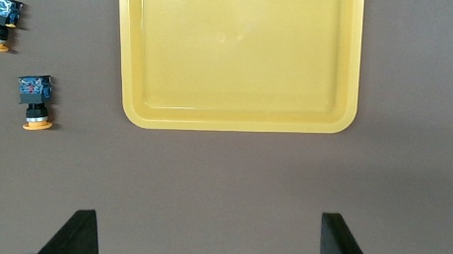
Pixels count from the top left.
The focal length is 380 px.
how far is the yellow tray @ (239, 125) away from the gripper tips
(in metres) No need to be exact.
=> 0.38 m
